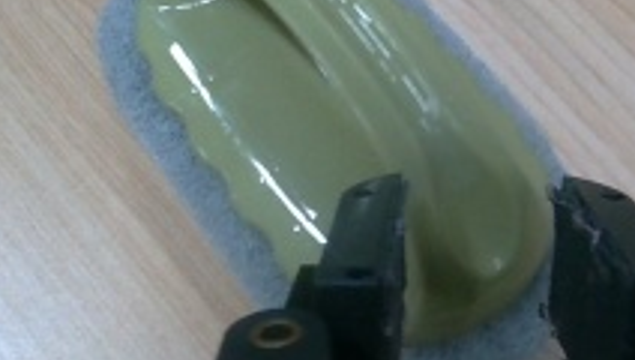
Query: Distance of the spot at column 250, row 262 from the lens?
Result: 13.8 cm
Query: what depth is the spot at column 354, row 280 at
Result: 7.6 cm
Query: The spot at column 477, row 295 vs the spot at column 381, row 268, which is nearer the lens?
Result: the spot at column 381, row 268
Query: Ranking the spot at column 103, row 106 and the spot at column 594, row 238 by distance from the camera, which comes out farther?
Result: the spot at column 103, row 106
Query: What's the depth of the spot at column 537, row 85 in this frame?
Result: 18.4 cm
